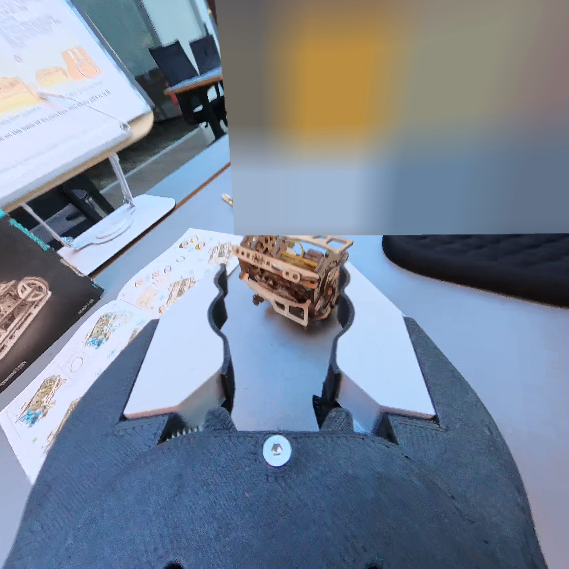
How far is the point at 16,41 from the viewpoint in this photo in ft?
0.965

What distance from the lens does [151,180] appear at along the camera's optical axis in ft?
10.123

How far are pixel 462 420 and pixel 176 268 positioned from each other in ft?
1.095

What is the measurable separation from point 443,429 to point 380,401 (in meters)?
0.015

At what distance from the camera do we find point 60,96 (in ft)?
1.044

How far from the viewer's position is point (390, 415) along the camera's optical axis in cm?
6.1

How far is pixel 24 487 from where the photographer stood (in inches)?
7.55

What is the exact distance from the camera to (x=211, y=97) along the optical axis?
3150 millimetres

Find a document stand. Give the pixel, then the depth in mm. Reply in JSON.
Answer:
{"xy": [141, 125], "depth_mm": 387}

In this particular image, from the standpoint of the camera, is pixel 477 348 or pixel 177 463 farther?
pixel 477 348

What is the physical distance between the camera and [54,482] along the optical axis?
0.049 metres

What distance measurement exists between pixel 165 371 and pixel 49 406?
10.80 inches

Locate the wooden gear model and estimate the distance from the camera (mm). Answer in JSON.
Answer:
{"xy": [292, 277], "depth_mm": 163}

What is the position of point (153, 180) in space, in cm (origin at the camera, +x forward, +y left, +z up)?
(310.1, 170.7, 135.3)

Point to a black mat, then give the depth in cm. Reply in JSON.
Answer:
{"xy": [477, 268], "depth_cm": 19.2}

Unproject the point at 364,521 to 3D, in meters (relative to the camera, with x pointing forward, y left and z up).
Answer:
(0.041, -0.014, -0.041)

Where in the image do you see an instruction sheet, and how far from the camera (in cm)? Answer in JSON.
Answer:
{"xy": [154, 292], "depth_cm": 30.1}

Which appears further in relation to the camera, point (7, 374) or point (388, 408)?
point (7, 374)

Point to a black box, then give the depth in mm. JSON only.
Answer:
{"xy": [30, 308], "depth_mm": 273}

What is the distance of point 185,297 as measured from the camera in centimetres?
10.3

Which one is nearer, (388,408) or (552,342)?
(388,408)

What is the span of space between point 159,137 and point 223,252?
18.362 feet
